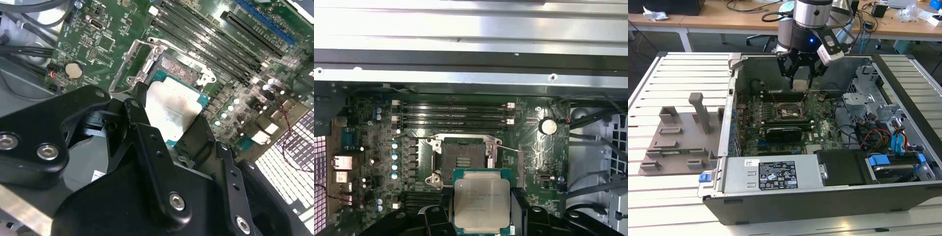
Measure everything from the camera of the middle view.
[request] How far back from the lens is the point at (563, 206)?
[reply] 263 mm
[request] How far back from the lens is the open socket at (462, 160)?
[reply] 264 mm
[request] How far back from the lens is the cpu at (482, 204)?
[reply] 143 mm
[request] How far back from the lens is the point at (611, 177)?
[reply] 270 mm
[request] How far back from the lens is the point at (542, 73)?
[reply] 114 mm
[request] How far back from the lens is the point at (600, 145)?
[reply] 278 mm
